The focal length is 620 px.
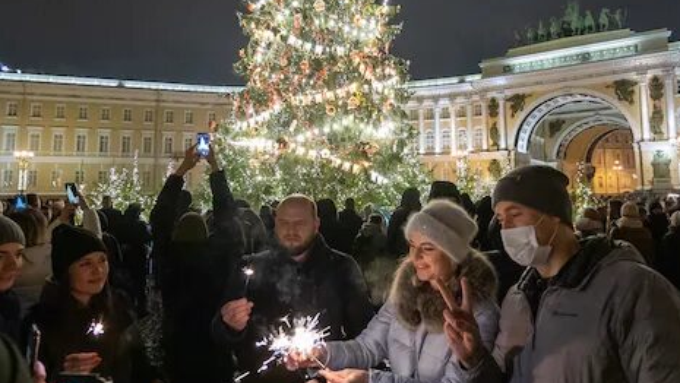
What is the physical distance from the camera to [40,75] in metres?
52.2

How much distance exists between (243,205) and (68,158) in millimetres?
49071

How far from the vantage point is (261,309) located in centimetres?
424

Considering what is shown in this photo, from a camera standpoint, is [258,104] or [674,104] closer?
[258,104]

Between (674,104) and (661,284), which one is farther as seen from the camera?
(674,104)

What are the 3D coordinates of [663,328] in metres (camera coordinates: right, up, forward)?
(1.03, -0.43, 2.03)

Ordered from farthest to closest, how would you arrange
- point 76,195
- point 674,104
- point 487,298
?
point 674,104, point 76,195, point 487,298

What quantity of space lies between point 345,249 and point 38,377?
7371 millimetres

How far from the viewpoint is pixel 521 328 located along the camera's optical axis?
251cm

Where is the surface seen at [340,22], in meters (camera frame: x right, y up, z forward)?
(0.01, 4.00, 14.30)

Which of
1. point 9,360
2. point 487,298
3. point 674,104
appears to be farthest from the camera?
point 674,104

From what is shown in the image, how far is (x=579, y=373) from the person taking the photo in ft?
7.24

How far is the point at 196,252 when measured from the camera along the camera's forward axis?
16.1 feet

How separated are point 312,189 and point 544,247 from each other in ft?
40.2

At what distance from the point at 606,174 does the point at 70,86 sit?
49.4 metres

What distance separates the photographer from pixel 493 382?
2.54 metres

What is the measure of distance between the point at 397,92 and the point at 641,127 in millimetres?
37199

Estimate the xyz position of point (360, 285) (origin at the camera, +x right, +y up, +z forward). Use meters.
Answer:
(0.14, -0.62, 4.28)

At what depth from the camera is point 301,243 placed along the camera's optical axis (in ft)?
13.6

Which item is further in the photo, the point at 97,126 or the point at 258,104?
the point at 97,126

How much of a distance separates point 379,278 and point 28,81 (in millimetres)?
51017

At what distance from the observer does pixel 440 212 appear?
9.71ft

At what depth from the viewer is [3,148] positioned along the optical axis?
1988 inches
